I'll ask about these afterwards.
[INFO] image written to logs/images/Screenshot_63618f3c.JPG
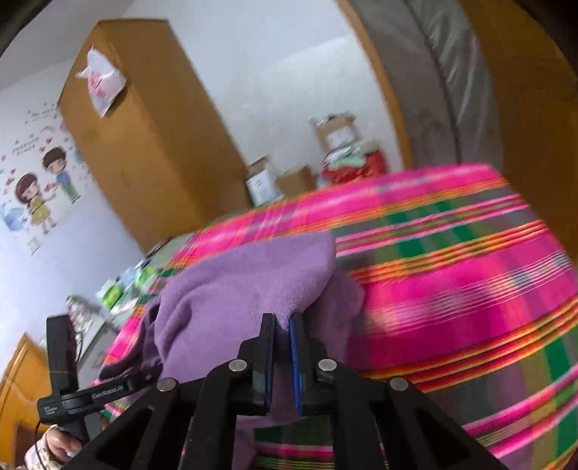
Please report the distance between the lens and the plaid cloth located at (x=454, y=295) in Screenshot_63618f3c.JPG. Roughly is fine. roughly 181 millimetres
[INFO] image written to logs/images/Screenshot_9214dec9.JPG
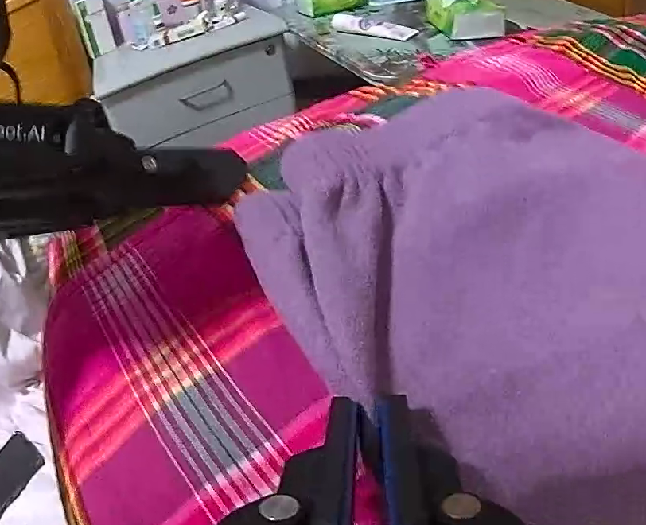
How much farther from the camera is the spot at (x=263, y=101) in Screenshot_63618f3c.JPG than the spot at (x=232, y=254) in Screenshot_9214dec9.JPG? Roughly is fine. 1010 millimetres
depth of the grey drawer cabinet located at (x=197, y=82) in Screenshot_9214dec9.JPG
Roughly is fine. roughly 915 millimetres
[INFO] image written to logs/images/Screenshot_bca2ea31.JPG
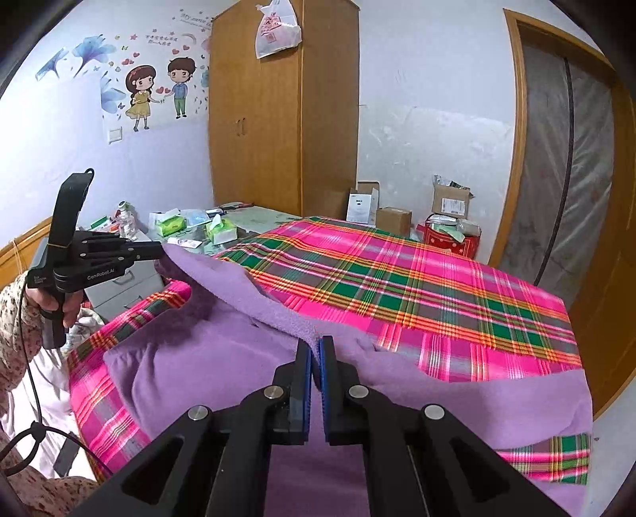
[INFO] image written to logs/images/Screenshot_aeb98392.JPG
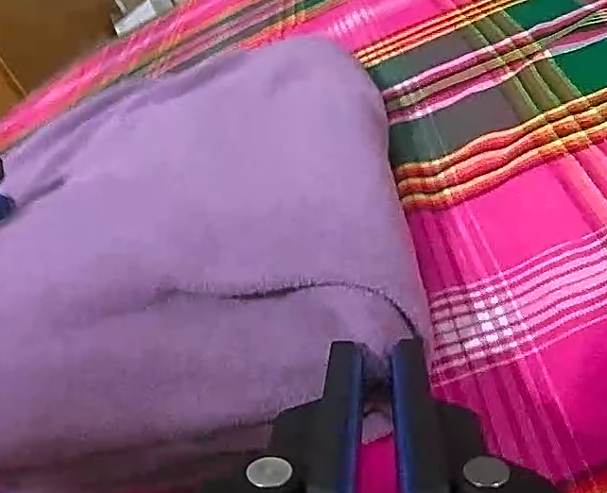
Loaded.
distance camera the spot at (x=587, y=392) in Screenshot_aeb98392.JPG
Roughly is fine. roughly 136 millimetres
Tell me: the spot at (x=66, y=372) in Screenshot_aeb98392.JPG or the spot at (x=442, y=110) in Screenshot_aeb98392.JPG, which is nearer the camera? the spot at (x=66, y=372) in Screenshot_aeb98392.JPG
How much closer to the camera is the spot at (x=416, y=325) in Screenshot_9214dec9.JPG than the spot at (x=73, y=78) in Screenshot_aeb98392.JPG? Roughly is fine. 583 millimetres
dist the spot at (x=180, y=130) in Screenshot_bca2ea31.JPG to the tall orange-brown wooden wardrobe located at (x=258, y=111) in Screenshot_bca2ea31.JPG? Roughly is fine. roughly 603 millimetres
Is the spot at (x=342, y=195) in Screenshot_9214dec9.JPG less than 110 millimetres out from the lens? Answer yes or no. no
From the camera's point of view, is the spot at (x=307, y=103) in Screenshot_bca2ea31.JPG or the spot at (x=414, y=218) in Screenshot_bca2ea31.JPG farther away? the spot at (x=414, y=218) in Screenshot_bca2ea31.JPG
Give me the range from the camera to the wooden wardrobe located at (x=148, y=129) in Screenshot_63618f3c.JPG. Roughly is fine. roughly 867 millimetres
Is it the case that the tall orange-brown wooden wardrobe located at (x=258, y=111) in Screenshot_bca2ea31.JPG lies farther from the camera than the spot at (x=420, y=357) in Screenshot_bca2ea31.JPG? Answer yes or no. yes
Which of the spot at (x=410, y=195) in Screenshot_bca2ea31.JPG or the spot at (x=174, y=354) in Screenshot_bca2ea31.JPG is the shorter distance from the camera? the spot at (x=174, y=354) in Screenshot_bca2ea31.JPG
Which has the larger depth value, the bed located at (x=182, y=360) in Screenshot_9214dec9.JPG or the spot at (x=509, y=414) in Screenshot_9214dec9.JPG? the bed located at (x=182, y=360) in Screenshot_9214dec9.JPG
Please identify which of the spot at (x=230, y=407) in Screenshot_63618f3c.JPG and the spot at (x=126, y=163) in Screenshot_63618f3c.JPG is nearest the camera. the spot at (x=230, y=407) in Screenshot_63618f3c.JPG
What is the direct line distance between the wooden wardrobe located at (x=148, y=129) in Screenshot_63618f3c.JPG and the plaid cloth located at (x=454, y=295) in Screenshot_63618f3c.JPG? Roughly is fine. roughly 1211 millimetres
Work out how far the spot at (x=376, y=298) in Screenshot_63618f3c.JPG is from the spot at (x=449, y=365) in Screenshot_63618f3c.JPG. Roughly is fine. roughly 107 millimetres
